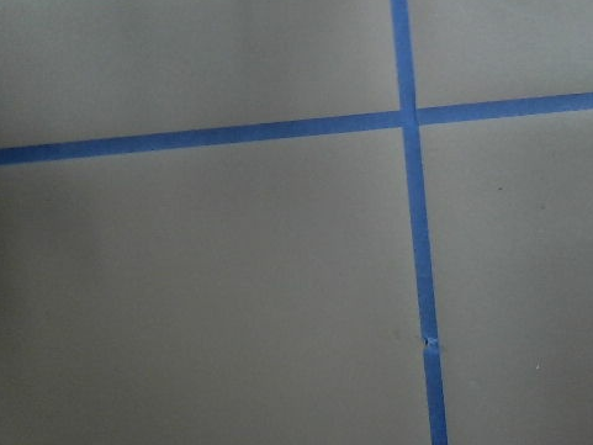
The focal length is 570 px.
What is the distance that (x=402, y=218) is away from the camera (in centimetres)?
33.5

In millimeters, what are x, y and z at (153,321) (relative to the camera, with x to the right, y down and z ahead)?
(-84, 59, 342)

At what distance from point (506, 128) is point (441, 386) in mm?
157

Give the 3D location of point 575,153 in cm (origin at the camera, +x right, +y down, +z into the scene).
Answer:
(16.3, -4.1, 33.0)

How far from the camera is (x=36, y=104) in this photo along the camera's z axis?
0.35m

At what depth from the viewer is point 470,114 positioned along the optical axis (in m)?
0.33

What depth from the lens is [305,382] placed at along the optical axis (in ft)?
1.11

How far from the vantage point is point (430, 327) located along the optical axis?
1.095 feet

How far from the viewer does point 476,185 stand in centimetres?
33.3

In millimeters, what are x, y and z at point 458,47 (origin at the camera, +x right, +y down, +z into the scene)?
(94, -102, 335)

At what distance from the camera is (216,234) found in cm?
34.1

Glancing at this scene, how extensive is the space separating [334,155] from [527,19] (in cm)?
13.7

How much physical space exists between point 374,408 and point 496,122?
18.4cm

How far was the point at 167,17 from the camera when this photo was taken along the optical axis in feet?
1.13

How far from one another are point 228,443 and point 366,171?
0.594 ft

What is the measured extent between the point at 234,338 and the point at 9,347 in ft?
0.44

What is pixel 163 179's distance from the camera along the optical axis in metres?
0.34

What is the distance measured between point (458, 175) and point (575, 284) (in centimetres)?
9.5
